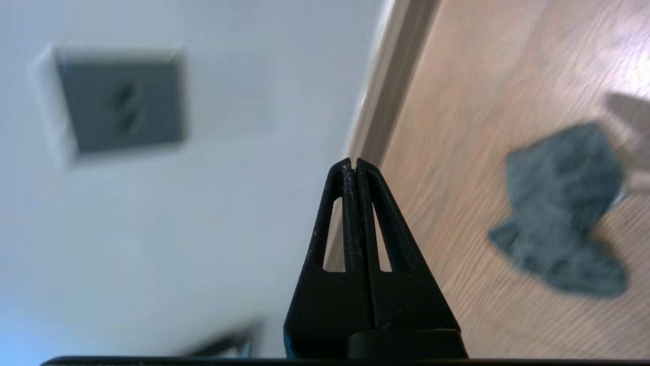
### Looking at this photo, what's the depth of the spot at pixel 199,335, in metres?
around 0.519 metres

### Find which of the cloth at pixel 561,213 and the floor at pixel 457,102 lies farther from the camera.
the floor

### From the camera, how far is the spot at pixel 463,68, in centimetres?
around 38.5 centimetres

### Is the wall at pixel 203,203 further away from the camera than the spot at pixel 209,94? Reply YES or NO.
YES

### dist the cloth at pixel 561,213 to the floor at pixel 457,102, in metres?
around 0.176 metres

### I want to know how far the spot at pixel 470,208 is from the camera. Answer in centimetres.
around 42.2 centimetres

